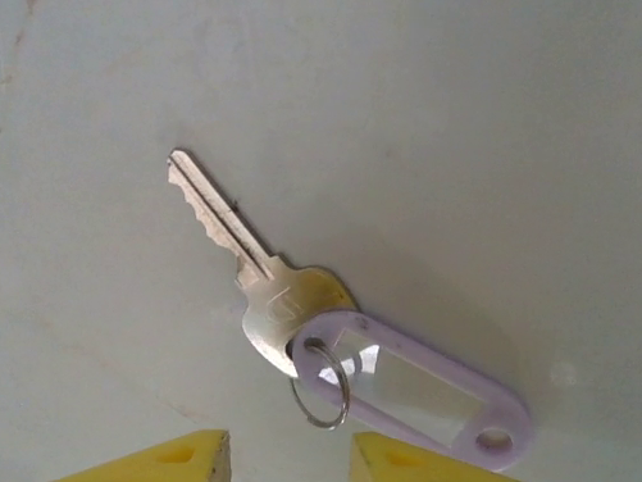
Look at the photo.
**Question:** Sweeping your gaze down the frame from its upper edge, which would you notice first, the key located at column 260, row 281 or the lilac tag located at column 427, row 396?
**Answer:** the key

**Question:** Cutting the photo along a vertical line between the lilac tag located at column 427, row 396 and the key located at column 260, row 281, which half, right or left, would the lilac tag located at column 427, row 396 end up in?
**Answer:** right

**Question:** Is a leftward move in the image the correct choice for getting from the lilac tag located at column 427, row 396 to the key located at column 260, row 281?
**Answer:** yes

